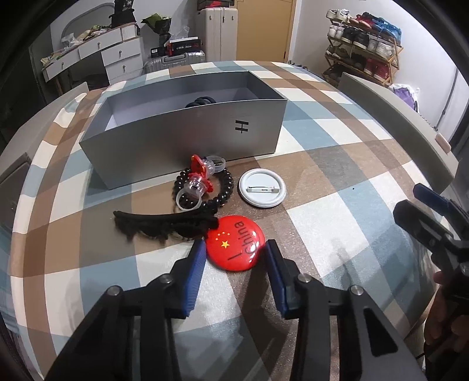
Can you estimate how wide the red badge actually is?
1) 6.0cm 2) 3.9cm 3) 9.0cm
2) 3.9cm
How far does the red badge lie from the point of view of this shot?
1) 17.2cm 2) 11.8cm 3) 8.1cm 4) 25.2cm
2) 11.8cm
